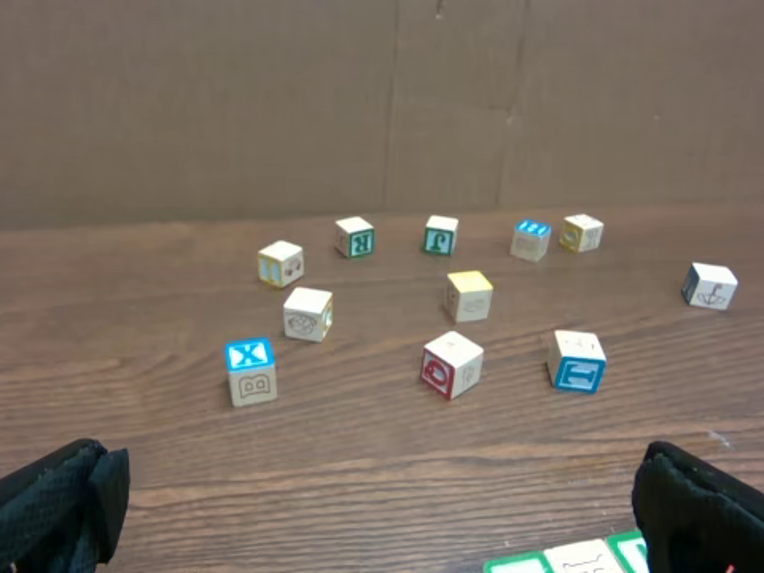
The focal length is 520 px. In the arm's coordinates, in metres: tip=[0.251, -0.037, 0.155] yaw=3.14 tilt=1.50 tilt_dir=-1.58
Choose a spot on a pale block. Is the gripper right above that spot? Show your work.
Pale block: at (307, 303)
Going straight down, the gripper lands: below the image
Error right in the image: about -0.035 m
Error up in the image: about 0.271 m
Image right, in the arm's axes = (cos(yaw), sin(yaw)) = (cos(3.14), sin(3.14)) = (-1.000, 0.002)
Image up, in the arm's axes = (-sin(yaw), cos(yaw)) = (-0.002, -1.000)
Move = error right * image right + error up * image up = -0.035 * (-1.000, 0.002) + 0.271 * (-0.002, -1.000) = (0.034, -0.271) m
Goal = tip + move = (0.251, -0.037) + (0.034, -0.271) = (0.285, -0.308) m
Distance to move = sqrt(0.034^2 + (-0.271)^2) = 0.273 m
Lined up (within 0.02 m)? 0.273 >= 0.02, so no
